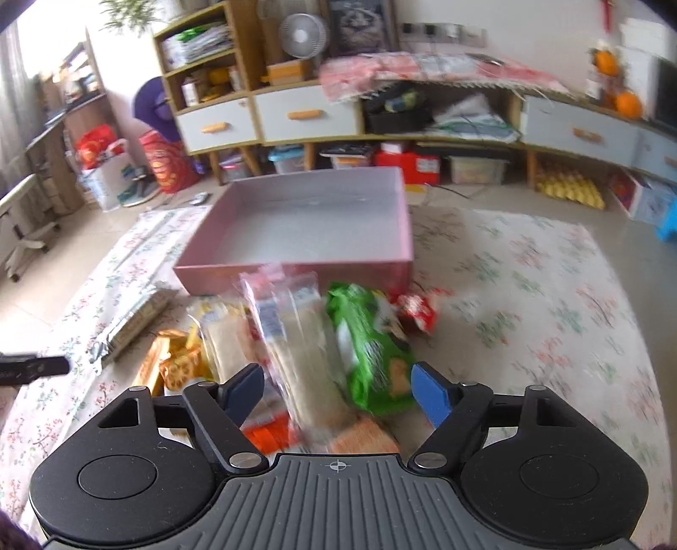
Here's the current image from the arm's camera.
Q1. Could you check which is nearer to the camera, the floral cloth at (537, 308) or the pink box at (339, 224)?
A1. The floral cloth is nearer the lens.

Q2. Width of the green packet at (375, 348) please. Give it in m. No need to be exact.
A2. Something like 0.05 m.

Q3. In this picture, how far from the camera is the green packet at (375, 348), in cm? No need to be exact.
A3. Roughly 21 cm from the viewpoint.

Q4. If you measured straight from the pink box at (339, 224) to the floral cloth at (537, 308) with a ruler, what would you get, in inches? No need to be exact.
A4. Somewhere around 10 in.

